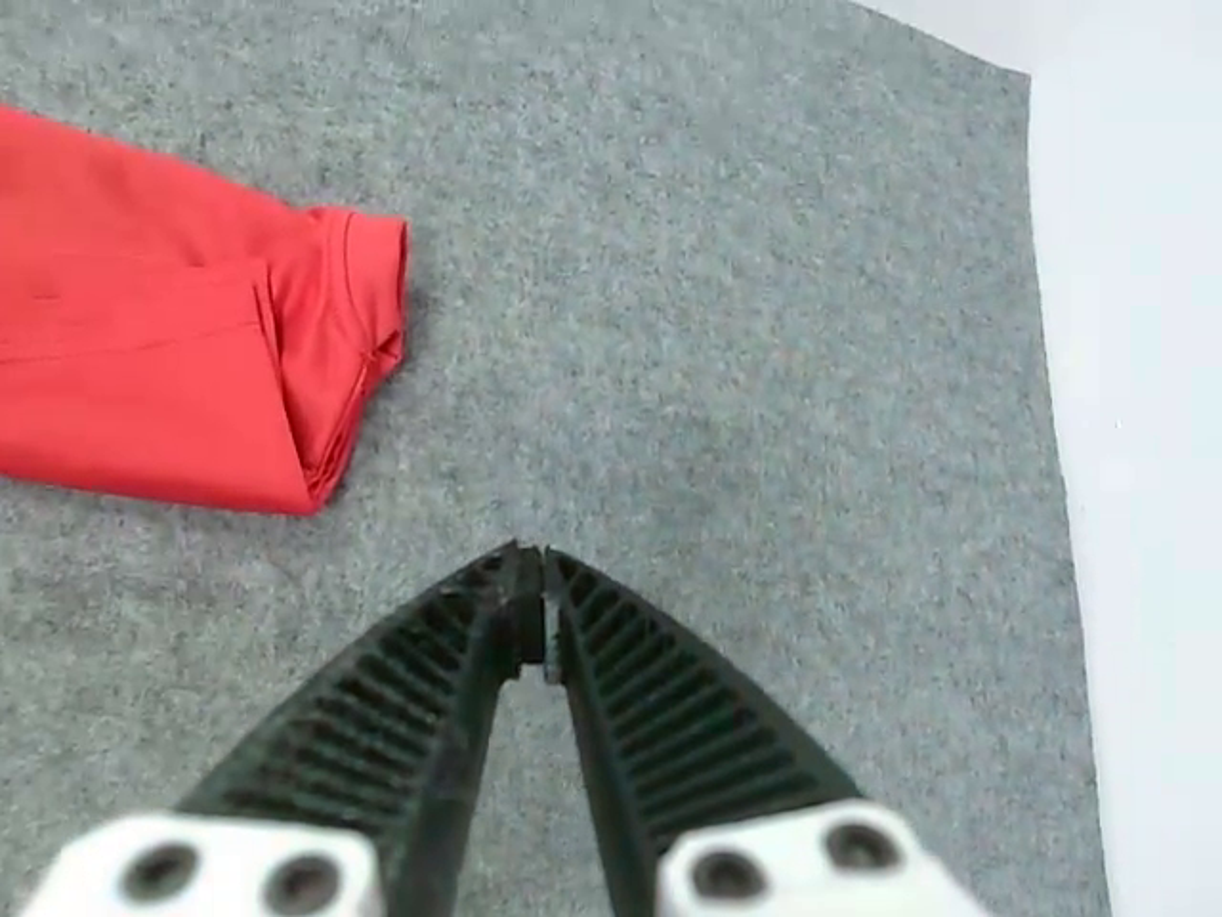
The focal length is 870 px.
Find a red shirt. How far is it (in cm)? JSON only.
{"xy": [170, 363], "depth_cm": 30.5}
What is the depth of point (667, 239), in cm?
43.9
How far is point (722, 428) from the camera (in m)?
0.426
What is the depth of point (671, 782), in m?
0.087
